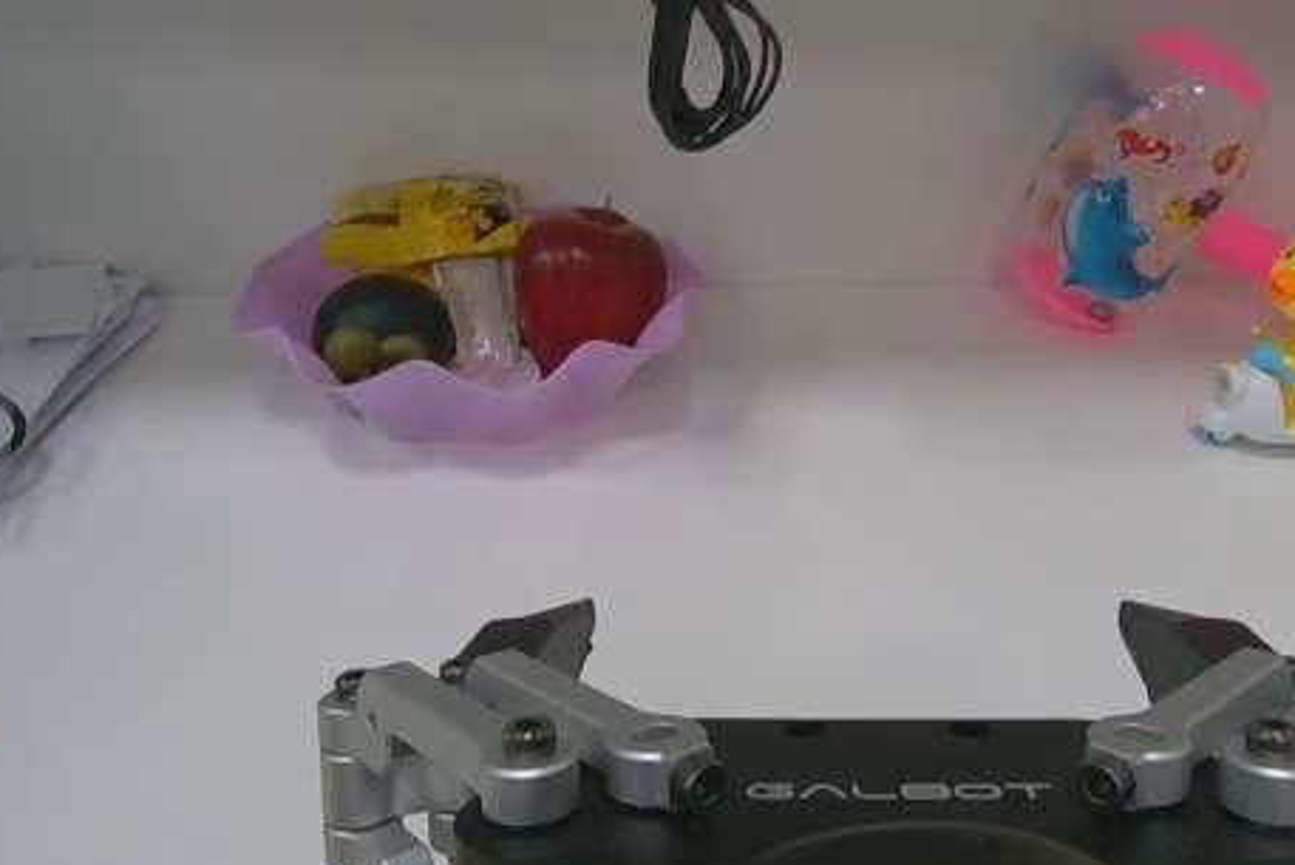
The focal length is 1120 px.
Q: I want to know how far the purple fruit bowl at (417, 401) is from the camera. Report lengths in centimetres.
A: 46.9
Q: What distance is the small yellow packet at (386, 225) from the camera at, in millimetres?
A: 530
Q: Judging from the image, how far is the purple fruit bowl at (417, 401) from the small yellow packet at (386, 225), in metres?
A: 0.108
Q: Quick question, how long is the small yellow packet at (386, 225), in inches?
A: 3.5
